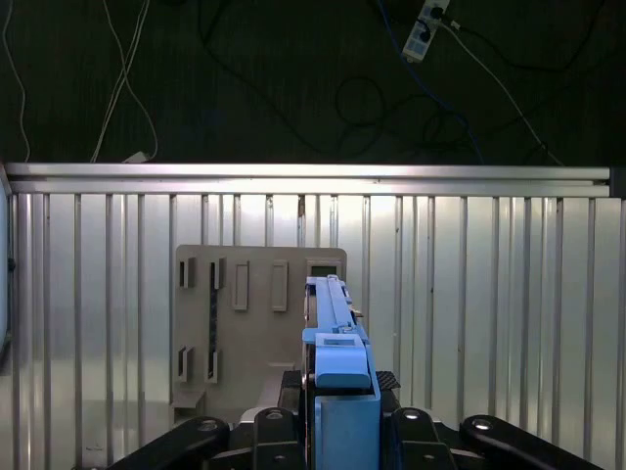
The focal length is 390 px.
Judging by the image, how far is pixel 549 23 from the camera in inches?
50.76

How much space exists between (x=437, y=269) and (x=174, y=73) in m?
1.198

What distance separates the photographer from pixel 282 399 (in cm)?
12.8

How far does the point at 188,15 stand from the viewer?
1.304m

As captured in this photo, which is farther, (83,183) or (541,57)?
(541,57)

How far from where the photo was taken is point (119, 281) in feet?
1.571

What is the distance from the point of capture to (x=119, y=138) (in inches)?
51.79

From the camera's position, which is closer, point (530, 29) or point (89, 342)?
point (89, 342)

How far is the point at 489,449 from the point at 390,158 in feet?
4.157

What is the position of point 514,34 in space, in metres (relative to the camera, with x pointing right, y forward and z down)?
(0.686, 1.288, -0.686)

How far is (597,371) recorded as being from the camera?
1.555 feet

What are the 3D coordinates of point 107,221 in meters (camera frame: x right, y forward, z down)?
(-0.253, 0.480, -0.022)

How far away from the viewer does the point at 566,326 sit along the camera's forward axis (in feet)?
1.556

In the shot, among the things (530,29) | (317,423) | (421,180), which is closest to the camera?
(317,423)

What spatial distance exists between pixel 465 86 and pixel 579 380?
3.555 feet

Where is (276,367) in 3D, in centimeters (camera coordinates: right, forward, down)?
(-4.1, 46.9, 15.5)

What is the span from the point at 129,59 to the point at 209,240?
1.147 meters

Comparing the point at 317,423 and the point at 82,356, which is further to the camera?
the point at 82,356

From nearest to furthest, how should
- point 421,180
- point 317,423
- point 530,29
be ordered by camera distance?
point 317,423
point 421,180
point 530,29

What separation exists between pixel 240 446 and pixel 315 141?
4.153 ft

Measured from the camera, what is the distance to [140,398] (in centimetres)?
48.3

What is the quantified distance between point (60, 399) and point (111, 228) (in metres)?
0.224

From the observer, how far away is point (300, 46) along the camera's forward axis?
129.7 cm
